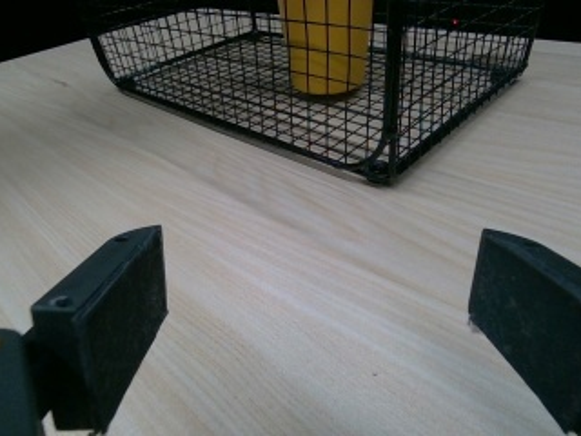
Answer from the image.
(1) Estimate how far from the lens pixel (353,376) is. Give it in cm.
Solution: 13.8
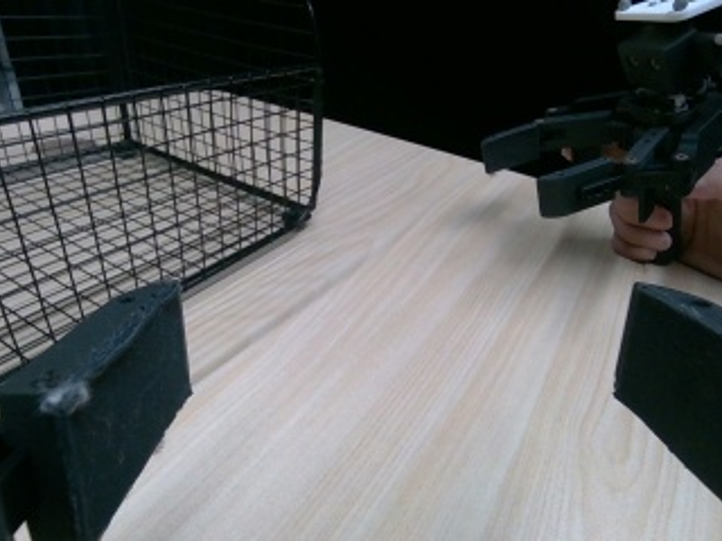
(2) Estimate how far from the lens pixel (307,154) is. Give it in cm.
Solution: 46.1
